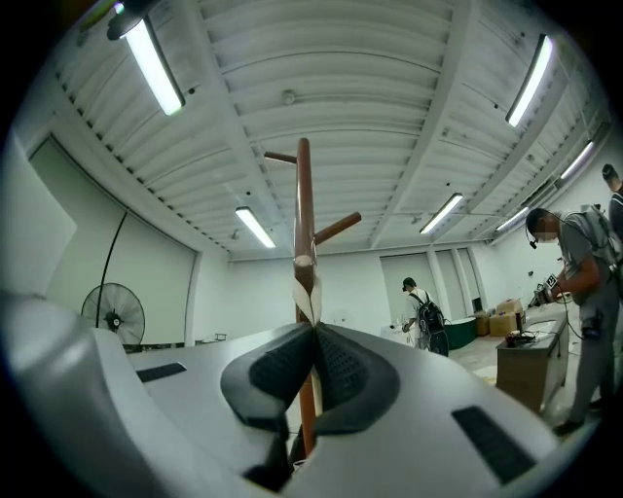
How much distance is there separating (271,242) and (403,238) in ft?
13.861

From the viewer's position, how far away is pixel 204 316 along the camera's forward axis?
3424 millimetres

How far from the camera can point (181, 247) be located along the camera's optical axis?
3.236 meters

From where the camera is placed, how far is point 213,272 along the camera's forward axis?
401.4 centimetres

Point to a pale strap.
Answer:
[302, 294]

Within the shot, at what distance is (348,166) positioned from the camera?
2131mm

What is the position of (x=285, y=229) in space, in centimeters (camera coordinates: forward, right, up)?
(352.7, -65.7, 47.4)

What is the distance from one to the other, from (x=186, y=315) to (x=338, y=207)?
4.800 metres

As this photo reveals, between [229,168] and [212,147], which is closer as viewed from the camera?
[212,147]

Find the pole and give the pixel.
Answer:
(303,214)

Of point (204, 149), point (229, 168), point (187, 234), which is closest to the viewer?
point (204, 149)

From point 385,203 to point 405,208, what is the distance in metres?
0.564

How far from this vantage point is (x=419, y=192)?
257.0cm

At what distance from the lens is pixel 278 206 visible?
2881 mm

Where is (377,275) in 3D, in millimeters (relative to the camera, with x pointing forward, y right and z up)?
(4509, 2094, -887)

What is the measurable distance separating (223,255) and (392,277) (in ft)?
18.744

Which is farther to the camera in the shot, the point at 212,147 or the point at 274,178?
the point at 274,178

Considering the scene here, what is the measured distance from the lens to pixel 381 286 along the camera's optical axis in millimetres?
4382

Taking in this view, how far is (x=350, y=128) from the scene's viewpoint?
1.568 m
